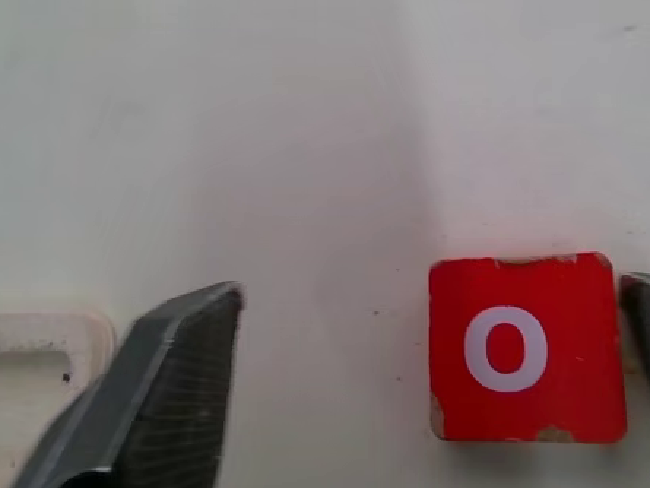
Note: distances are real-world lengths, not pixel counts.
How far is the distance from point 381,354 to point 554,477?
0.04 metres

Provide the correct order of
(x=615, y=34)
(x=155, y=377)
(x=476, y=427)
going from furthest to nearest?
1. (x=615, y=34)
2. (x=476, y=427)
3. (x=155, y=377)

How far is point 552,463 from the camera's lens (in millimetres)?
97

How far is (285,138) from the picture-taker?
126 mm

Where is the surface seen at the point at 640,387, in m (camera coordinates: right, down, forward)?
(0.055, 0.025, 0.097)

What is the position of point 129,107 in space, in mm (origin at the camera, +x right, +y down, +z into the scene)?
(-46, -32, 140)

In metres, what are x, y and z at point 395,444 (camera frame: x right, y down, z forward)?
(0.013, 0.037, 0.104)

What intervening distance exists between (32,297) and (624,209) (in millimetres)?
124

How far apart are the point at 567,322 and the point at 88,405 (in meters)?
0.07

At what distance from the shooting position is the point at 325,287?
0.376ft

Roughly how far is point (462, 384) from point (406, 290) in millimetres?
25

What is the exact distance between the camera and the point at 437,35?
122 millimetres

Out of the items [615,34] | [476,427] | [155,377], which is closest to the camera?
[155,377]

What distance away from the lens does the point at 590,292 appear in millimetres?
89

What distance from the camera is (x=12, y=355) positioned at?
127mm

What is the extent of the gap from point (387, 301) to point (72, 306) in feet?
0.22

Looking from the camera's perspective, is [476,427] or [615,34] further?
[615,34]

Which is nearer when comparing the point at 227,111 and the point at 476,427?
the point at 476,427

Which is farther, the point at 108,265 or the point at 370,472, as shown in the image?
the point at 108,265

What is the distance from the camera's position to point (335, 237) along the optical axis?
11.7 cm

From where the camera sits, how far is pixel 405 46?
123mm

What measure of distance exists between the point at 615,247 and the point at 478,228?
0.083 feet

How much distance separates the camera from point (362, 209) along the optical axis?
11.7cm
